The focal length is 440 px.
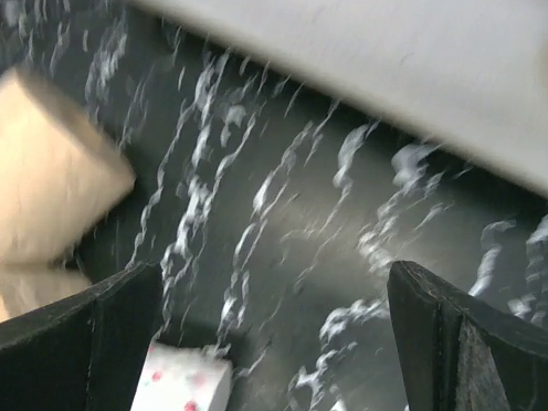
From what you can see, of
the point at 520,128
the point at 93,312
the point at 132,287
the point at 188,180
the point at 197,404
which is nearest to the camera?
the point at 93,312

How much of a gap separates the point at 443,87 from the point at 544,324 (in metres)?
0.209

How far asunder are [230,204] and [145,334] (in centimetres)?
25.2

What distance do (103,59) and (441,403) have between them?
1.372 feet

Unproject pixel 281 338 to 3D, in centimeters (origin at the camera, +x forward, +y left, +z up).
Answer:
(36.1, -0.6, -11.2)

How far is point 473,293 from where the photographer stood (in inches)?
13.72

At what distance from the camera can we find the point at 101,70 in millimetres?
415

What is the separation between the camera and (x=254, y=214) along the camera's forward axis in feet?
1.243

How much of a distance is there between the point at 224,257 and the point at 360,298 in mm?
121

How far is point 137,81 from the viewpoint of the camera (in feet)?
1.343

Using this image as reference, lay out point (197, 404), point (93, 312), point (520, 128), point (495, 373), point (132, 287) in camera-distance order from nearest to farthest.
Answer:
point (495, 373)
point (93, 312)
point (132, 287)
point (197, 404)
point (520, 128)

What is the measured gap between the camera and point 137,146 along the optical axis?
400 millimetres

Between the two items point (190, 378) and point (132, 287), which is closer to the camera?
point (132, 287)

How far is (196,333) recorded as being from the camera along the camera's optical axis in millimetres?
369

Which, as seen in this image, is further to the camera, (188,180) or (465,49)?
(188,180)

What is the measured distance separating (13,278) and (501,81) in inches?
14.64

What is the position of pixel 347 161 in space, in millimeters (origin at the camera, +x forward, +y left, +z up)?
(377, -64, 38)

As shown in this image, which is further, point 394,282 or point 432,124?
point 432,124

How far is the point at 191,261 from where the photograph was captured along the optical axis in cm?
37.9

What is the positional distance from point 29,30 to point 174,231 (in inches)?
9.59

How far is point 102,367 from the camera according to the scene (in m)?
0.102

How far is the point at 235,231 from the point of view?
378 mm

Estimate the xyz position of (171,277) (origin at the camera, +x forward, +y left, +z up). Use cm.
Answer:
(37.9, 8.8, -6.3)
